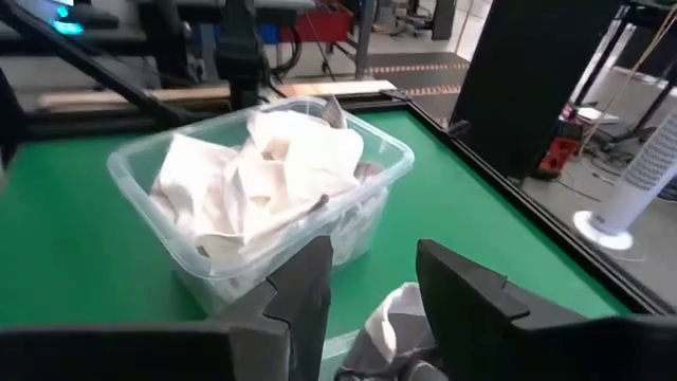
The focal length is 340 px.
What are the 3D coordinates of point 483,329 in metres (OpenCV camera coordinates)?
(0.027, 0.027, 0.066)

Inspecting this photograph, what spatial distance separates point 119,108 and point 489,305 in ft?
2.379

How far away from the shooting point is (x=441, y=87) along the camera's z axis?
3271mm

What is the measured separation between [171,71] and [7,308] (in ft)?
2.255

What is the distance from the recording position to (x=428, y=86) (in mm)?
3257

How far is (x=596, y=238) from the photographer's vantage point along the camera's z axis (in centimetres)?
181.9

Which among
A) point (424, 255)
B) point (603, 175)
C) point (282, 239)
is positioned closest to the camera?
point (424, 255)

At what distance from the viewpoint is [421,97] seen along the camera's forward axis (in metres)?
3.035

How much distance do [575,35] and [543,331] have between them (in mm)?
1996

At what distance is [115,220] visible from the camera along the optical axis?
1.451ft

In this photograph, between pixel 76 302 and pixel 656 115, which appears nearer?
pixel 76 302

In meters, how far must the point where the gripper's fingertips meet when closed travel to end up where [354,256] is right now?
0.325

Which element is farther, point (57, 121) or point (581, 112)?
point (581, 112)

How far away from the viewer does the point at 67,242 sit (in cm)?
40.5

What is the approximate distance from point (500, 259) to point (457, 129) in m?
0.312

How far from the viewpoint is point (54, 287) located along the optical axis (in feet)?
1.180

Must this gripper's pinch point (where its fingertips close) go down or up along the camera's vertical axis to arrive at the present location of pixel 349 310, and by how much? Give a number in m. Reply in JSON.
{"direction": "down", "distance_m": 0.114}

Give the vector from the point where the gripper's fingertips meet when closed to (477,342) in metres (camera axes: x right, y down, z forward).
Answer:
(0.016, 0.012, -0.041)

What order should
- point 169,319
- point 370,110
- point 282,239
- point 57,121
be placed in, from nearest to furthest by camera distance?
point 282,239, point 169,319, point 57,121, point 370,110

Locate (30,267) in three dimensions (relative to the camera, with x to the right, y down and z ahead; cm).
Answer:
(-34.7, 8.4, 37.6)

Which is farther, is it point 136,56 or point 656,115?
point 656,115

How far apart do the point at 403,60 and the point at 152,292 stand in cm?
383.1

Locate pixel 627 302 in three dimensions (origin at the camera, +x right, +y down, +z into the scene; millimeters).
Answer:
(357, 138, 424)

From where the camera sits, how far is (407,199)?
0.545 metres

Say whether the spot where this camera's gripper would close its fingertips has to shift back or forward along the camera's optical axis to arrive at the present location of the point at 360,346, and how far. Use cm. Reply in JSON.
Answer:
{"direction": "forward", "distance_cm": 7.0}

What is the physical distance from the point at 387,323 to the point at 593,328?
141 mm

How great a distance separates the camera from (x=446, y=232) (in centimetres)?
49.6
